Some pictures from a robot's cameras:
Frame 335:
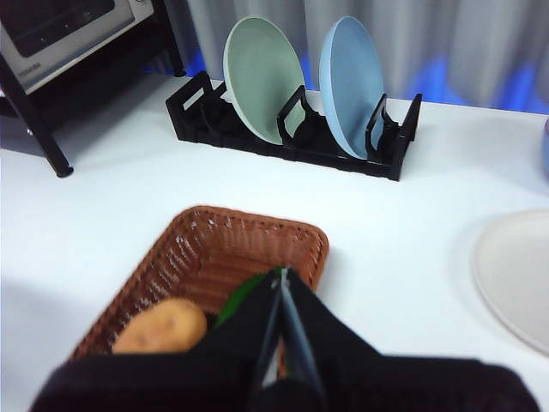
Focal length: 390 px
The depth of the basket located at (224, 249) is 494 mm.
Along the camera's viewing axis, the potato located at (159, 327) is 358 mm out.
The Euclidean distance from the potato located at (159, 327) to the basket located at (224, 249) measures 152 mm.
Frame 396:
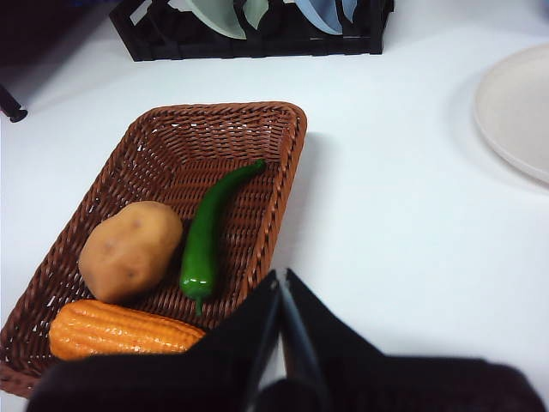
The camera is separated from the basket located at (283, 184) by 323 mm.
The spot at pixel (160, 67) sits 623 mm from the camera.
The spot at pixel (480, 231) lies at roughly 326 mm from the camera.
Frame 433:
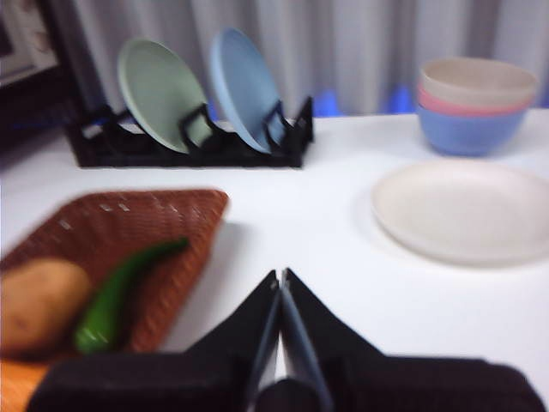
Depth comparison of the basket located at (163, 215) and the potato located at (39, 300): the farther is the basket.
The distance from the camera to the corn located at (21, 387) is 245 mm.
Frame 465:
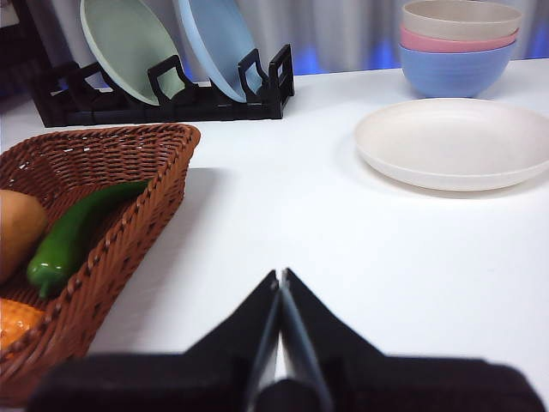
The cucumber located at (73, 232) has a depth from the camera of 296 mm.
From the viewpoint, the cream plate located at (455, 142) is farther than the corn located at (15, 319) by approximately 215 mm.
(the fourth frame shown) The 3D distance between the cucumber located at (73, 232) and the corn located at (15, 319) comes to 91 mm.
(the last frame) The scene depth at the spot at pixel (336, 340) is 84 mm.
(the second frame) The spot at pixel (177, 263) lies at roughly 346 mm from the camera.
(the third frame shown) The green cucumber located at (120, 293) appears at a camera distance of 337 mm.
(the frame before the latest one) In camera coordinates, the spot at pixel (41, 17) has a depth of 795 mm.
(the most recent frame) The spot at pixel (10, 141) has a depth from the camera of 619 mm.
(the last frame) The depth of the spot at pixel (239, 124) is 576 mm.
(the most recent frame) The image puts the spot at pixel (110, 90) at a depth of 776 mm.
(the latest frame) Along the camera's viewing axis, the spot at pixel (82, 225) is 308 mm out.
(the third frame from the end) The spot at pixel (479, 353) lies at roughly 272 mm from the camera.
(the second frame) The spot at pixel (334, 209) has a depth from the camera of 376 mm.
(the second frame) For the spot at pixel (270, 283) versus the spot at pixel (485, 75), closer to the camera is the spot at pixel (270, 283).
